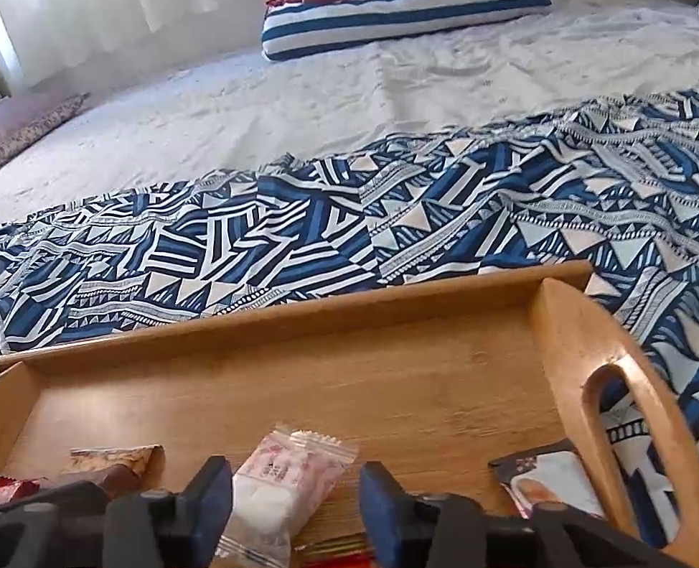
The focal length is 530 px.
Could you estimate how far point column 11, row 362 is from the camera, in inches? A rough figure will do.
~12 in.
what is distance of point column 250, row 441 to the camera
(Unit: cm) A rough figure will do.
~24 cm.
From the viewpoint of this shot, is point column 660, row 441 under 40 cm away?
Yes.
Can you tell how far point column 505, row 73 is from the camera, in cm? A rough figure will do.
~69 cm.
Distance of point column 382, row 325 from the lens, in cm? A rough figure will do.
~29 cm.
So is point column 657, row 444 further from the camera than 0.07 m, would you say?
Yes.
